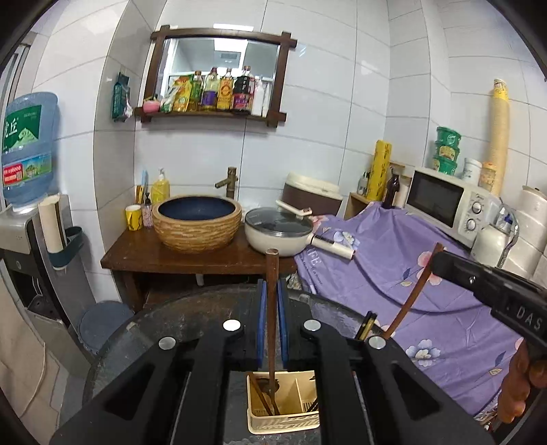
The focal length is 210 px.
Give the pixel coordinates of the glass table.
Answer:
(191, 318)

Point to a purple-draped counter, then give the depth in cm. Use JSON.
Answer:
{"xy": [393, 267], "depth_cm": 78.8}

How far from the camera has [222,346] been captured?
6.7 cm

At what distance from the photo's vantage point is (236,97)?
815mm

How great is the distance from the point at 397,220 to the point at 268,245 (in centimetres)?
64.1

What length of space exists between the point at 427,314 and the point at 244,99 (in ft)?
3.88

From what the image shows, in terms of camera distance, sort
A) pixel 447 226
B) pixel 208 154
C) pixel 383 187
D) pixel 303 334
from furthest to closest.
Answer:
pixel 383 187, pixel 208 154, pixel 447 226, pixel 303 334

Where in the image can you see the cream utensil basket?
[284, 423]

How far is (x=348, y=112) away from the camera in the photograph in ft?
3.51

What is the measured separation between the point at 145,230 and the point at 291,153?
870mm

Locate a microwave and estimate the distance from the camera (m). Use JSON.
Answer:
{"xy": [448, 202], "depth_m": 0.681}

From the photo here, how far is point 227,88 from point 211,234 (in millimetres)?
690

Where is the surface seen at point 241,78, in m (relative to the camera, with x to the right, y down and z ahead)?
(-0.148, -0.714, 0.790)

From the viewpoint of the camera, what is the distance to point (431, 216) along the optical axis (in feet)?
2.55

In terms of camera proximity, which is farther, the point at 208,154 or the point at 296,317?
the point at 208,154

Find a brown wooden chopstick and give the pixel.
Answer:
[272, 308]

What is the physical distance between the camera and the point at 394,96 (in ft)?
3.28

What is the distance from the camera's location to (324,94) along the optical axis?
1.00 meters

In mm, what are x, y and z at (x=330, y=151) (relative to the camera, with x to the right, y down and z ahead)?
(346, -470, 1155)

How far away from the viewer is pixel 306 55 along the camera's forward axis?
0.87 metres

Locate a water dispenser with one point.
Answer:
[27,223]

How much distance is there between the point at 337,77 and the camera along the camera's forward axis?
0.96m

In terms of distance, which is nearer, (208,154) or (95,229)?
(95,229)
